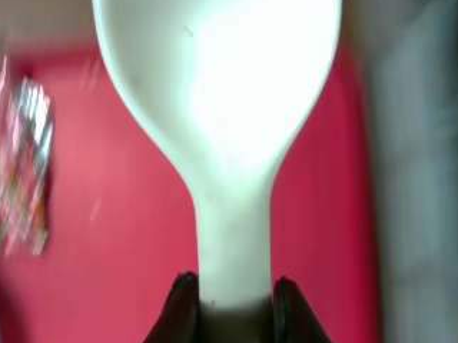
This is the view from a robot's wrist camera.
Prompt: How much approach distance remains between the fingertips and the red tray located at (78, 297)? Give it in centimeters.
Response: 14.6 centimeters.

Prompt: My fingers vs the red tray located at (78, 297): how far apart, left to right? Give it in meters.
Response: 0.098 meters left.

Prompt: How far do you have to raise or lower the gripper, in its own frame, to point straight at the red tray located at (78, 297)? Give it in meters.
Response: 0.141 meters down.

